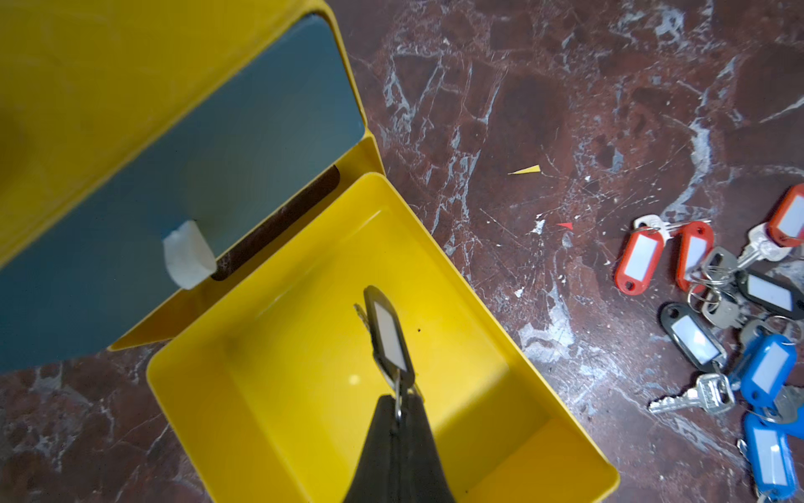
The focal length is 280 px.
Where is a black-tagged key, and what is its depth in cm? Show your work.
Location: (704, 351)
Opposite edges: (679, 348), (706, 326)
Size in the image = sqrt((706 - 679)^2 + (348 - 326)^2) = 35 px
Actual size: about 2.3 cm
Depth = focal length * actual size / size in the image = 280 * 2.3 / 35 = 18.4 cm
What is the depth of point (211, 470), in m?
0.167
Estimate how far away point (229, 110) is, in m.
0.091
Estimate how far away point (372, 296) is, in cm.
12.2
